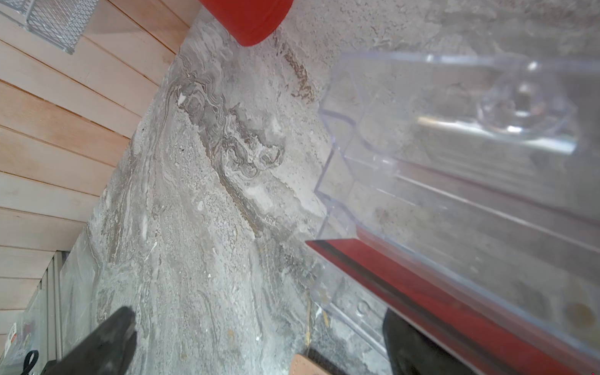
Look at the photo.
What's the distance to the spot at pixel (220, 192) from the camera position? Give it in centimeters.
approximately 25 centimeters
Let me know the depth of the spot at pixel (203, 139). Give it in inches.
approximately 12 inches
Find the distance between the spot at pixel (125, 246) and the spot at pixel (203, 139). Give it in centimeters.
approximately 18 centimeters
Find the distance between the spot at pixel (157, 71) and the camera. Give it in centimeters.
approximately 42 centimeters
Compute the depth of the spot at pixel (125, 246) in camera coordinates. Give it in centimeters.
approximately 32 centimeters
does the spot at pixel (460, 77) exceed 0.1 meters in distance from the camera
yes
